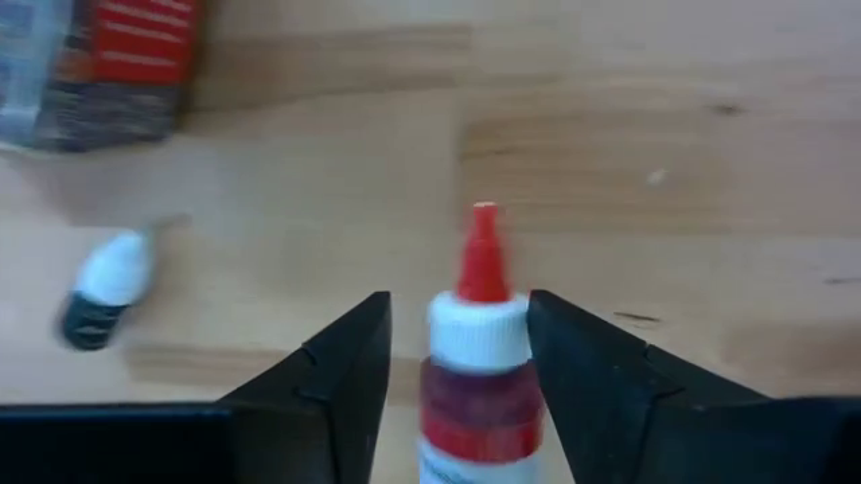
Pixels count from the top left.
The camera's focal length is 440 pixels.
Q: Which lateral direction should the end effector move to get clear of the small white-capped bottle at pixel (102, 288)?
(1) right
(2) left
A: 1
Q: For the red-capped bottle at pixel (474, 352), the stationary target, which direction must the small white-capped bottle at pixel (102, 288) be moved horizontally in the image?
(1) left
(2) right
A: 2
Q: Quick check: if the gripper pushes 5cm straight ahead, do the fingertips stop short of the small white-capped bottle at pixel (102, 288)?
(1) Yes
(2) No
A: 2
